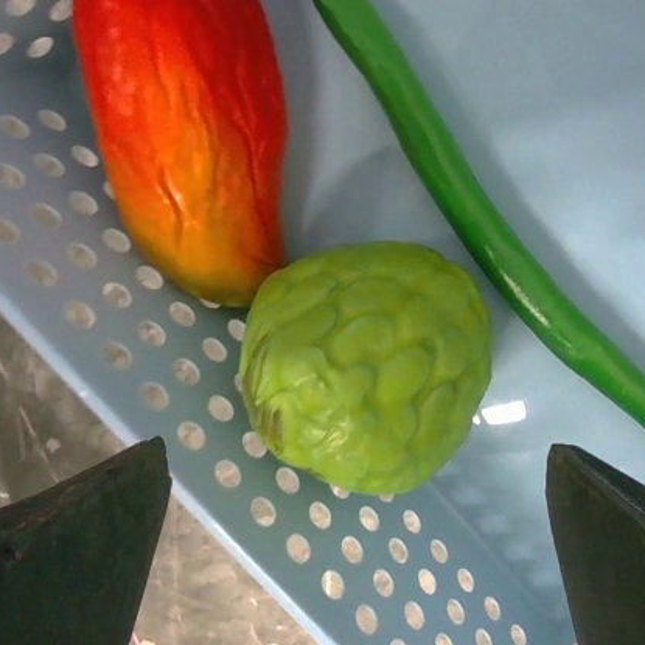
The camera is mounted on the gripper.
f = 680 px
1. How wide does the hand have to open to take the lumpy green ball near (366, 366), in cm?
6.9 cm
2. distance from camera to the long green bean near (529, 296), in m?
0.200 m
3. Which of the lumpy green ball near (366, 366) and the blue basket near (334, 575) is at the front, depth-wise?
the lumpy green ball
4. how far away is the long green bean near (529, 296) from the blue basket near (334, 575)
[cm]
10.1 cm
